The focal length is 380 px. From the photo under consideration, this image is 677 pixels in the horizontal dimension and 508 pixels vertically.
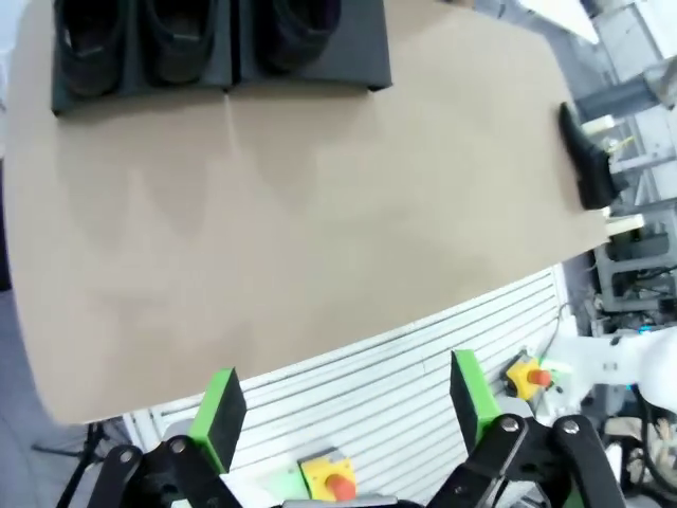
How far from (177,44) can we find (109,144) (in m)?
0.172

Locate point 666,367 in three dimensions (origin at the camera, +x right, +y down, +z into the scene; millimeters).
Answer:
(614, 201, 518)

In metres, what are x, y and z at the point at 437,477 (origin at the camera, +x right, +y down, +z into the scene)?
(0.199, 0.452, 0.700)

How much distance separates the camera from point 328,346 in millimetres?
481

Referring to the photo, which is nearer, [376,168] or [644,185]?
[376,168]

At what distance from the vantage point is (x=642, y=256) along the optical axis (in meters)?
2.077

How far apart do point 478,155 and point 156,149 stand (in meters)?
0.522

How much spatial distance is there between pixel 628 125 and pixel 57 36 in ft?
14.499

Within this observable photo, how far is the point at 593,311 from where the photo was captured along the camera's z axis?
227.3cm

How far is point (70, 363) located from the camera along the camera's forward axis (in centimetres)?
34.2

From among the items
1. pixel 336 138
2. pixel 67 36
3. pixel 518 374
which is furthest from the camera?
pixel 518 374

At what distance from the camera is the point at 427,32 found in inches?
24.61

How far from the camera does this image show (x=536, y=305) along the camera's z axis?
0.870 metres

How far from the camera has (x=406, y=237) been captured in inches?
21.65

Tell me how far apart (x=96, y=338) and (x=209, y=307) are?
13.9 centimetres

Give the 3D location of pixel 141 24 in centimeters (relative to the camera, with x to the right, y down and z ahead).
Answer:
(-22.4, -26.3, 32.9)

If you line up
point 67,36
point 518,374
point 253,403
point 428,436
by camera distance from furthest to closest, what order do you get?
point 518,374 → point 428,436 → point 253,403 → point 67,36

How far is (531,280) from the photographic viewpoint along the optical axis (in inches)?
34.22

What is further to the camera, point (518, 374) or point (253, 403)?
point (518, 374)

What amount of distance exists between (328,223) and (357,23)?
0.919 ft

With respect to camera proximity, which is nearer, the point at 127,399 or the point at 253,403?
the point at 127,399

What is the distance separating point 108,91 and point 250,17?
188 millimetres

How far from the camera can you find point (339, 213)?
0.506m
